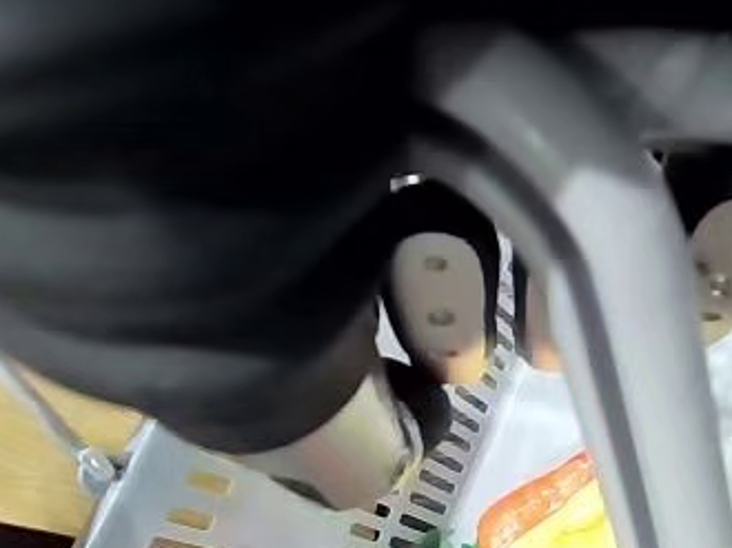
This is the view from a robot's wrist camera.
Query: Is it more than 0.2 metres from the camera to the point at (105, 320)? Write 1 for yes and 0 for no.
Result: 0
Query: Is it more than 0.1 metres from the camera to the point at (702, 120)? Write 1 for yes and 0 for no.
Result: 0
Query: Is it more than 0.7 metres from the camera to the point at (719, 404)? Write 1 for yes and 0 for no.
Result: 0
